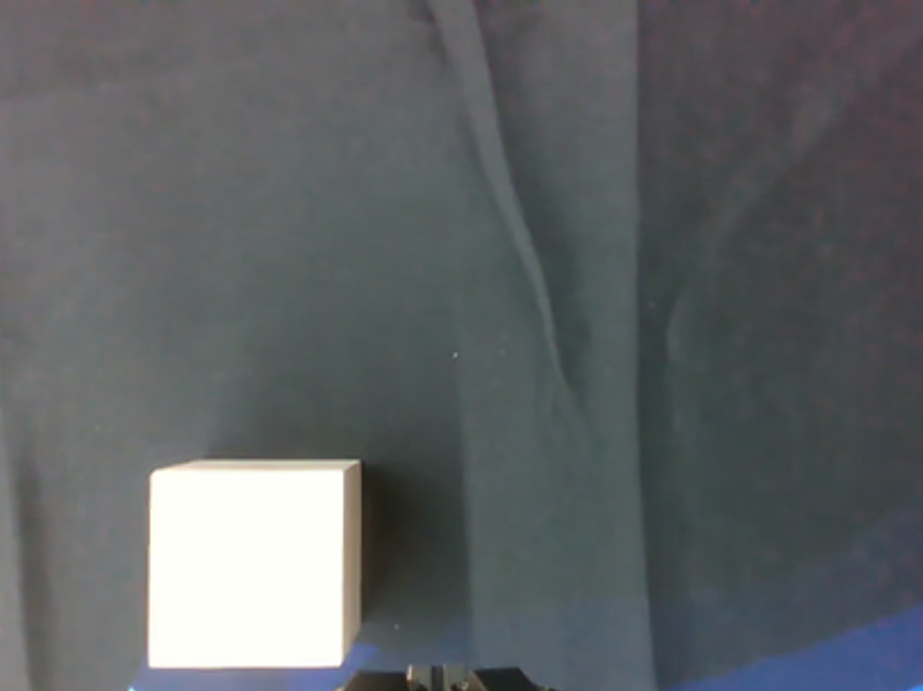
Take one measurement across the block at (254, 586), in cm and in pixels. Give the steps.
True size ≈ 6.2 cm
Endpoints: (254, 462), (254, 667)
Size in the image = 667 − 462 = 205 px
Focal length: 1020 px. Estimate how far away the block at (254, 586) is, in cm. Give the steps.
Distance from the camera = focal length × true size ÷ size in the image = 1020 × 6.2 ÷ 205 = 30.8 cm
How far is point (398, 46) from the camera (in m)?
0.37
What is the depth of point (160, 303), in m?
0.37
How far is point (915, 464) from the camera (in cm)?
36.7
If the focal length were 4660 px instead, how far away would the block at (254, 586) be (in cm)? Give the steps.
Distance from the camera = focal length × true size ÷ size in the image = 4660 × 6.2 ÷ 205 = 140.9 cm
